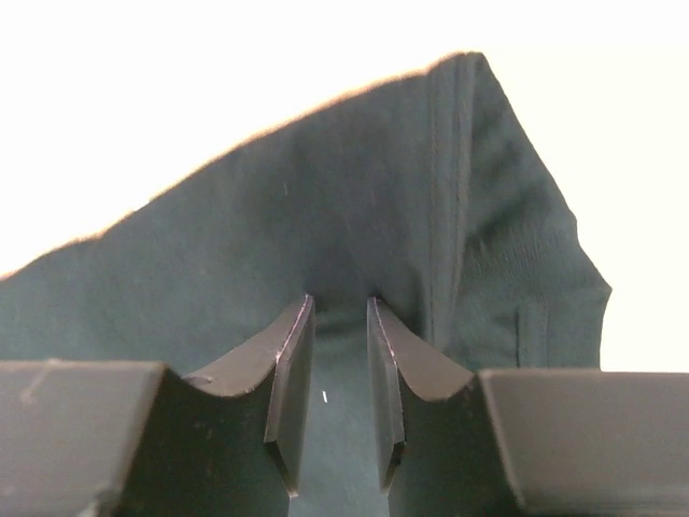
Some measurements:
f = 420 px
depth of the cloth @ column 323, row 194
[meters] Answer in JSON. Answer: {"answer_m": 0.142}
Tell me the distance between the spot at pixel column 339, row 138 and the cloth @ column 323, row 194. [meters] Answer in JSON. Answer: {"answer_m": 0.019}
Estimate the camera's range to the spot at pixel column 154, row 295. [meters] Answer in JSON. Answer: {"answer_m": 0.166}
